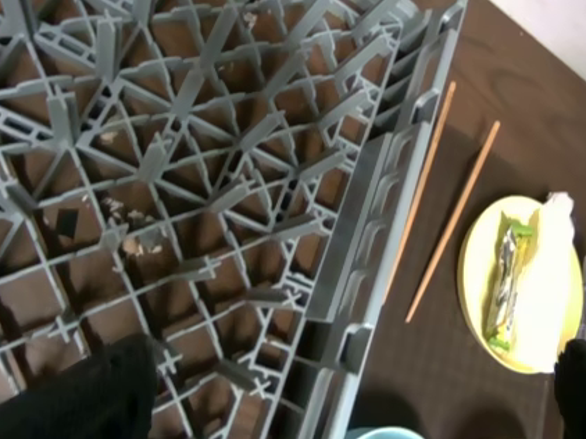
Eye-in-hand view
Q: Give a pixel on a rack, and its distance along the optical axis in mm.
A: (188, 159), 328 millimeters
